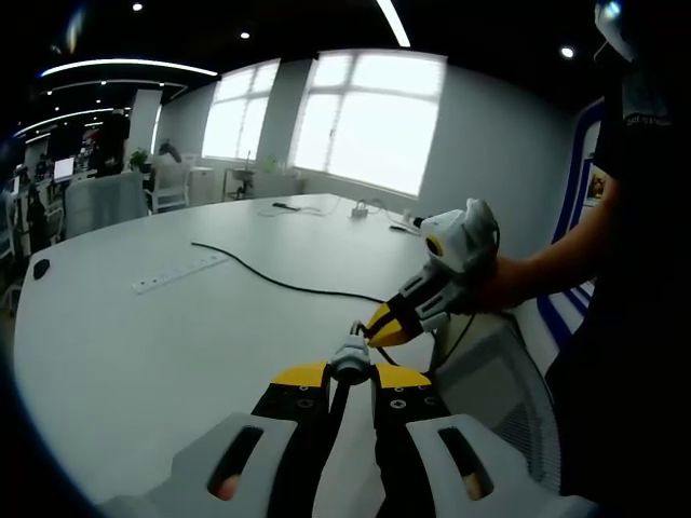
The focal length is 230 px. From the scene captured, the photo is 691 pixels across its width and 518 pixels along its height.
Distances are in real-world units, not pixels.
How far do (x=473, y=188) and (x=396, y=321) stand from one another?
2.34 m

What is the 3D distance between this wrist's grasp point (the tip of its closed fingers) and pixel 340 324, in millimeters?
356

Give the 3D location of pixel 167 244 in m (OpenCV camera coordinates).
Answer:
(-0.593, -0.057, 0.574)

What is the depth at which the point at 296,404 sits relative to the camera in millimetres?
73

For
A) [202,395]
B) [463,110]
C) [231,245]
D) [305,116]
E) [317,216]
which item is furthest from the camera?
[305,116]

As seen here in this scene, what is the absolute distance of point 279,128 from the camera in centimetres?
287.3

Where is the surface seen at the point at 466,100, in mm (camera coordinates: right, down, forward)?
(1283, -1757, 1789)

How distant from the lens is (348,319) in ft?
1.58

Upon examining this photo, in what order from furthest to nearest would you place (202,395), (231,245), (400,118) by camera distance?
(400,118) → (231,245) → (202,395)

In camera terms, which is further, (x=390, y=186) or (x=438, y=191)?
(x=390, y=186)

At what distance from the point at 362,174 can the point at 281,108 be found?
1727mm

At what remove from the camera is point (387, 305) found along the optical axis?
288mm

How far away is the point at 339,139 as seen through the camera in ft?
8.59

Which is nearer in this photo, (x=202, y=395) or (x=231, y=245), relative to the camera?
(x=202, y=395)

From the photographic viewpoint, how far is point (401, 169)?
2401mm

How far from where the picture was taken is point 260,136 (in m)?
3.04

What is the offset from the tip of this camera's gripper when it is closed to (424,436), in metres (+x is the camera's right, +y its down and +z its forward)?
(0.020, -0.005, -0.063)

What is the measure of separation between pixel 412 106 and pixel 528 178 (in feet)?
4.96

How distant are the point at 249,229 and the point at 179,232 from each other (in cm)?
29.4

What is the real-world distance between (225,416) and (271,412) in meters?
0.25

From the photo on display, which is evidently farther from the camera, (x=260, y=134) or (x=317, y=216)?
(x=260, y=134)

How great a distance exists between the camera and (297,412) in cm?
6.7

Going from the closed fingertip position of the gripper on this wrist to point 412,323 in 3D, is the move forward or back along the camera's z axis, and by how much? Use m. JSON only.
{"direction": "forward", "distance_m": 0.131}

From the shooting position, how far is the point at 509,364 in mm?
239

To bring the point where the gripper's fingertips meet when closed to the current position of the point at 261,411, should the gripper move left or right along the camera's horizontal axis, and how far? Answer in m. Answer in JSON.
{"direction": "left", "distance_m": 0.035}

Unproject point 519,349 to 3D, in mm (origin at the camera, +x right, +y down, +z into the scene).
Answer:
(235, 120, 233)

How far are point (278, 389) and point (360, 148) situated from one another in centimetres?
284.4
